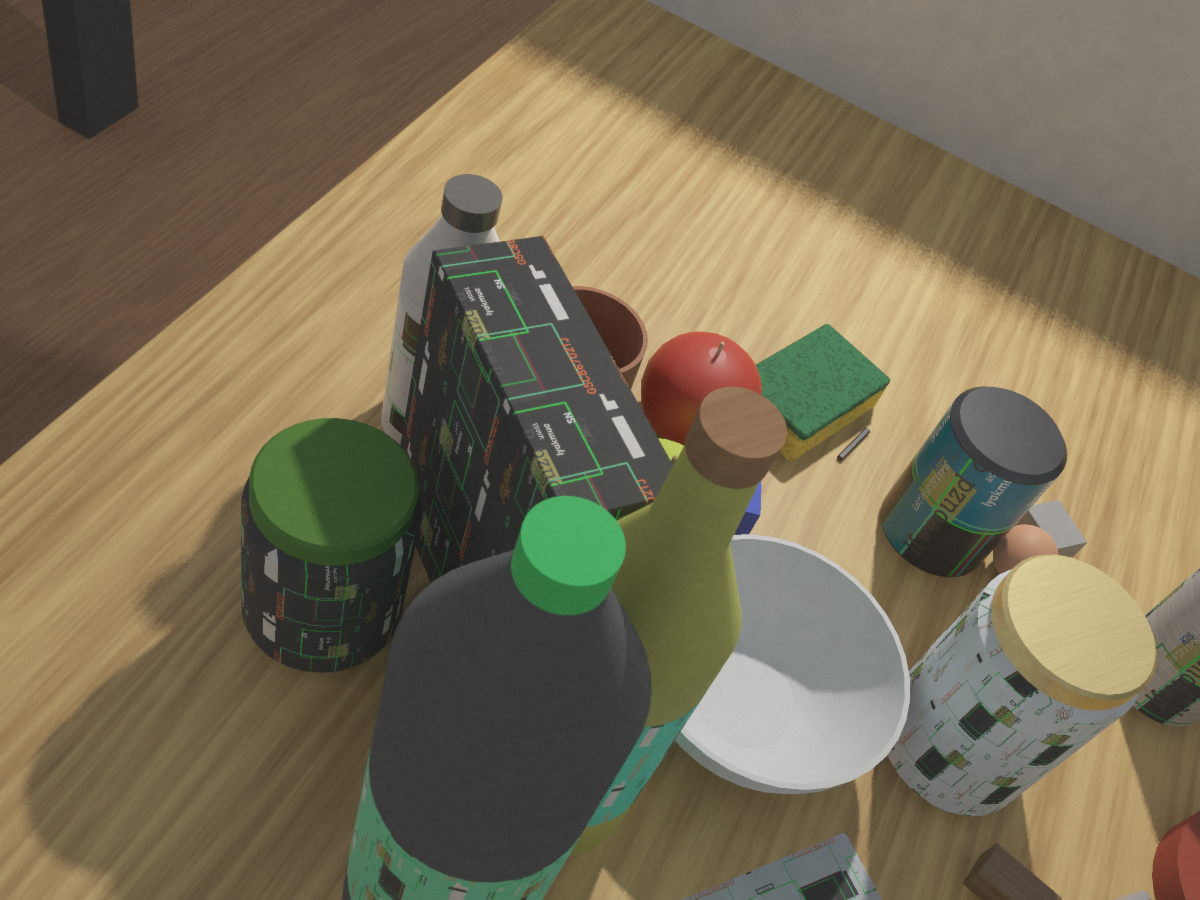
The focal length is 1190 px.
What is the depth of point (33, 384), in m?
1.707
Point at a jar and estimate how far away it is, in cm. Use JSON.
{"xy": [1021, 683], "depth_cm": 56.7}
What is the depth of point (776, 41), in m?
1.079
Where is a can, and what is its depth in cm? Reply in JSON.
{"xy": [972, 480], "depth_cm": 69.3}
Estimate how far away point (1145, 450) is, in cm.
88.6
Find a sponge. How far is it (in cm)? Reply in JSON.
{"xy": [819, 387], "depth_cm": 80.2}
